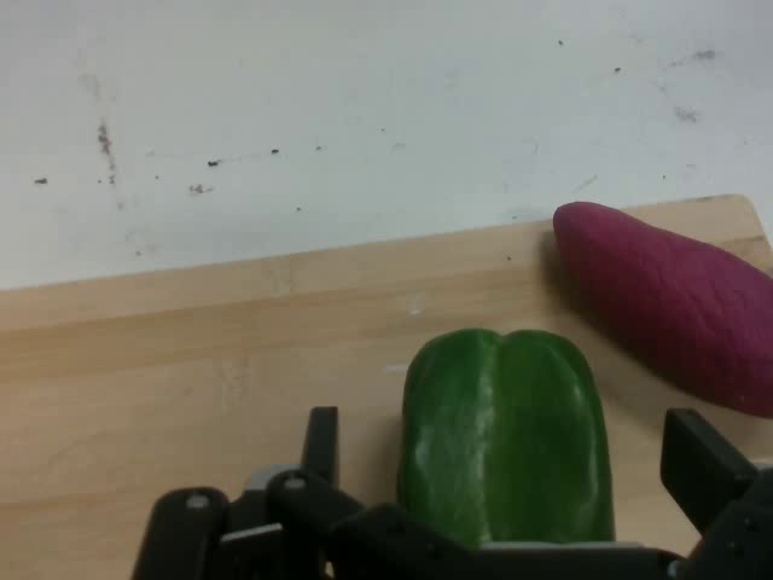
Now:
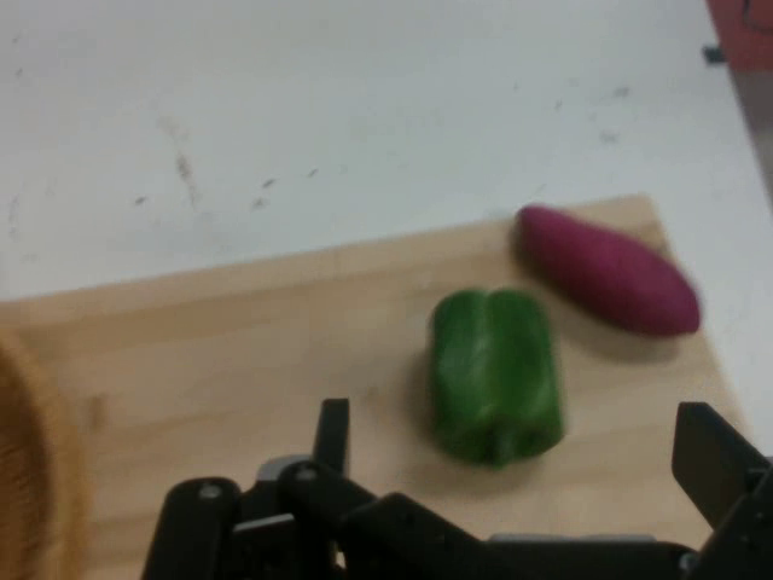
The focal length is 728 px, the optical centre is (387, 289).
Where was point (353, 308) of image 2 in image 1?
[309, 344]
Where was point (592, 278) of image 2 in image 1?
[666, 318]
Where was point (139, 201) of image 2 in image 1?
[41, 181]
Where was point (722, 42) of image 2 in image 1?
out of view
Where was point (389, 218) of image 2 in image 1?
[373, 216]
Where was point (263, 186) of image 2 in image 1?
[208, 168]
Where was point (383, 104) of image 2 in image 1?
[377, 64]
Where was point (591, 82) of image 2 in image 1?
[664, 41]
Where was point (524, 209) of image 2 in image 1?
[565, 210]
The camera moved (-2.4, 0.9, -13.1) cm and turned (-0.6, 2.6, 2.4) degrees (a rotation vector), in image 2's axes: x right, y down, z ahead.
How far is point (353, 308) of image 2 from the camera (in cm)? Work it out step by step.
In image 1: (309, 344)
Lens distortion: small
Without the rotation = (309, 344) rotated by (0.6, -2.6, -2.4) degrees = (278, 341)
Shift in x = 278 - 353 = -75 px
Pixels from centre = 278 - 387 = -109 px
Depth = (focal length * move right - pixels from centre * move ahead) / shift = (728 * (-2.4) - (-109) * (-13.1)) / (-75) = (-1747.2 - 1427.9) / (-75) = -3175.1 / (-75) = 42.3 cm
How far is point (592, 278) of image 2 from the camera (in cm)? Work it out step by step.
In image 1: (666, 318)
Lens distortion: small
Without the rotation = (666, 318) rotated by (0.6, -2.6, -2.4) degrees = (629, 299)
Shift in x = 629 - 592 = 37 px
Pixels from centre = 629 - 387 = 242 px
Depth = (focal length * move right - pixels from centre * move ahead) / shift = (728 * (-2.4) - 242 * (-13.1)) / 37 = (-1747.2 - (-3170.2)) / 37 = 1423 / 37 = 38.5 cm
